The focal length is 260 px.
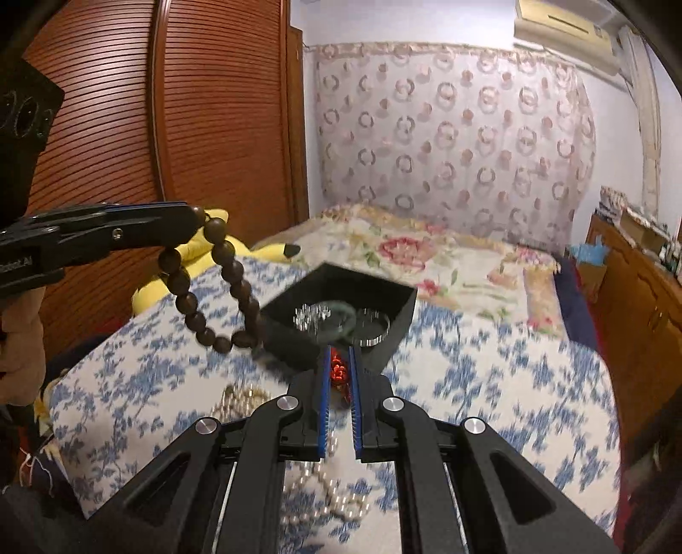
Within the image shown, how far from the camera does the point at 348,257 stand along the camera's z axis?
3.512ft

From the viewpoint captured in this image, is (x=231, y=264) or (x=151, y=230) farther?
(x=231, y=264)

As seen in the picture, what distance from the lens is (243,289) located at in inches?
5.59

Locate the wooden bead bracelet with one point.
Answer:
(213, 290)

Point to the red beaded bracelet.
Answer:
(339, 369)

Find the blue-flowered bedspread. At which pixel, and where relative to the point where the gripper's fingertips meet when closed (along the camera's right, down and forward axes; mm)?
[490, 384], offset (159, 66, 102)

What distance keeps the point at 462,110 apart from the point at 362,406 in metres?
2.100

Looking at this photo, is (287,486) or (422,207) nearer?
(287,486)

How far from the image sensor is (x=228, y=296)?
386mm

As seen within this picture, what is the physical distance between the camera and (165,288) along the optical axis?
0.564m

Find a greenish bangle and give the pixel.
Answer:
[341, 318]

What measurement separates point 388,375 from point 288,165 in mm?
1295

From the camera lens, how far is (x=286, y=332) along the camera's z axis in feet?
0.774

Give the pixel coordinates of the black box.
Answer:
[401,307]

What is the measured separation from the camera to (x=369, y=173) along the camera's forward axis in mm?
2035

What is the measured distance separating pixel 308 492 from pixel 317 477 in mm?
16

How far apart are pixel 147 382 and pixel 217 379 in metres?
0.100

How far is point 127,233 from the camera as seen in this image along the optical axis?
83 millimetres

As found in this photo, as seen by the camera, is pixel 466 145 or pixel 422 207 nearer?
pixel 466 145

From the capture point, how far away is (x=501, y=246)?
1.158 m

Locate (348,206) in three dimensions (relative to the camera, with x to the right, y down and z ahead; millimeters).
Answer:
(49, -465, 1470)

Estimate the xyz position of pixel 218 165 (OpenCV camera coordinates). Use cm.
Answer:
(-48.7, -49.3, 89.9)
